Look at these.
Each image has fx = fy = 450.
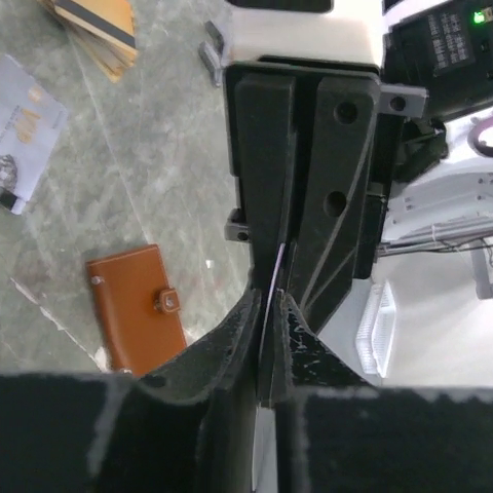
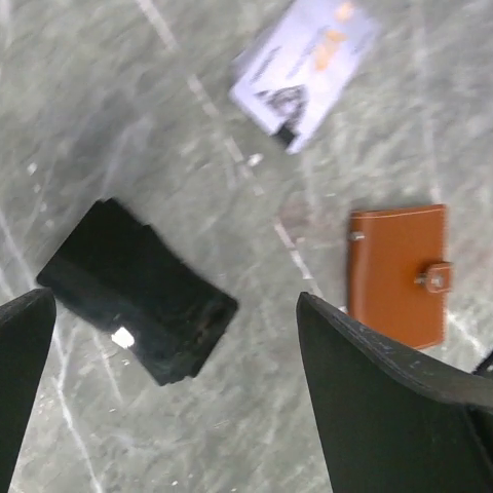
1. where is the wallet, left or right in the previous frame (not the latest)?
left
